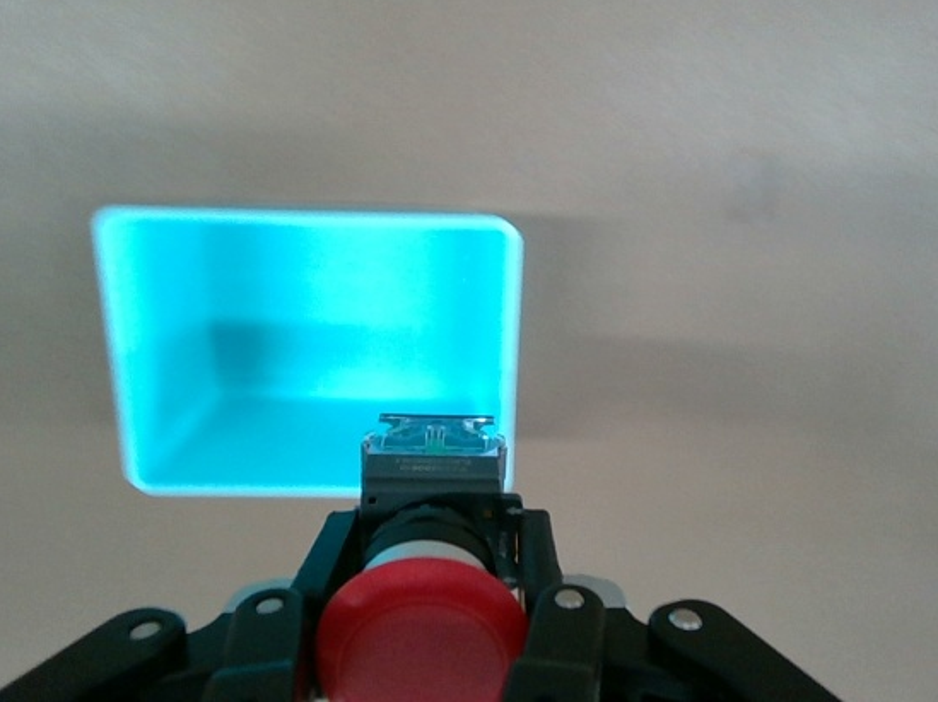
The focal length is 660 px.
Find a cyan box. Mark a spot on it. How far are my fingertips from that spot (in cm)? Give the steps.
Where the fingertips would meet: at (438, 549), depth ≈ 16.4 cm
Cyan box: at (267, 330), depth ≈ 31.5 cm
Ahead = object depth − fingertip depth = 31.5 − 16.4 = 15.1 cm
Right of the fingertips ≈ -9.1 cm
Down from the fingertips ≈ -4.7 cm
Distance = √(ahead² + right² + down²) = √(15.1² + (-9.1)² + (-4.7)²) = 18.2 cm
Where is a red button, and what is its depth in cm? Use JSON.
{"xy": [424, 629], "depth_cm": 11.0}
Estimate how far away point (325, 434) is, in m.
0.306
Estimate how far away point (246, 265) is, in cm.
30.4
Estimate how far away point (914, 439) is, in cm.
34.2
